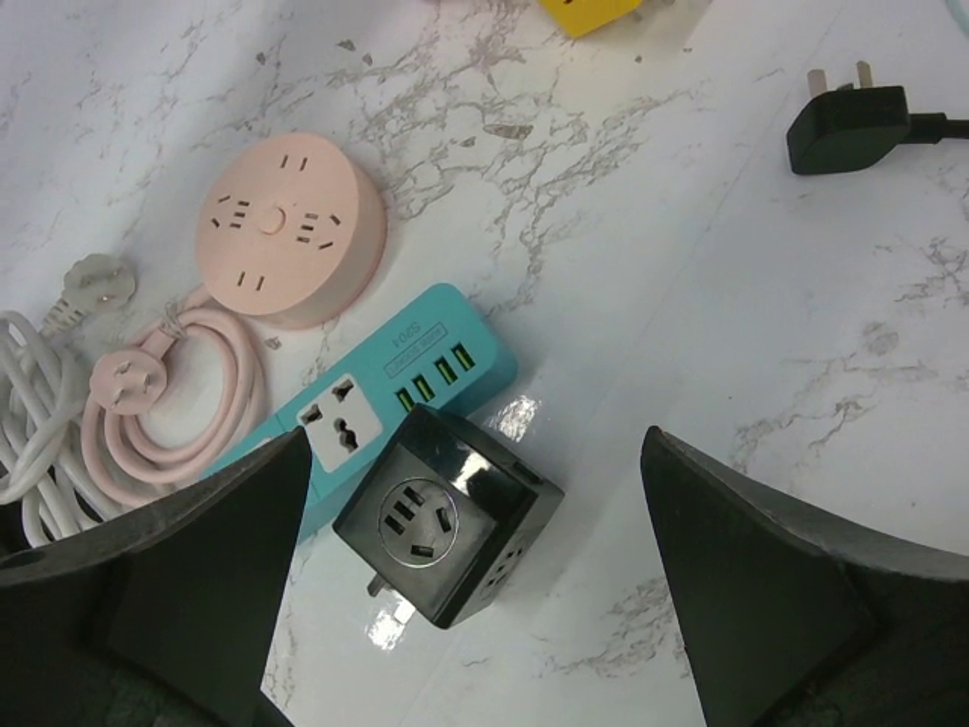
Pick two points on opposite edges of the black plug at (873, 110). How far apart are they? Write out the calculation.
Actual size ≈ 3.7 cm
Edge pixels: (866, 63), (881, 157)
Size in the image = sqrt((881 - 866)^2 + (157 - 63)^2) = 95 px
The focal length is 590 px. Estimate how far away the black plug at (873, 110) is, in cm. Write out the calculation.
Distance from the camera = focal length * actual size / size in the image = 590 * 3.7 / 95 = 23.0 cm
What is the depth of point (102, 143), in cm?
40.2
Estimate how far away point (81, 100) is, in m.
0.419
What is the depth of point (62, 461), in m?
0.315
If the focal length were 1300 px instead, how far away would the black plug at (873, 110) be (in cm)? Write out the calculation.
Distance from the camera = focal length * actual size / size in the image = 1300 * 3.7 / 95 = 50.6 cm
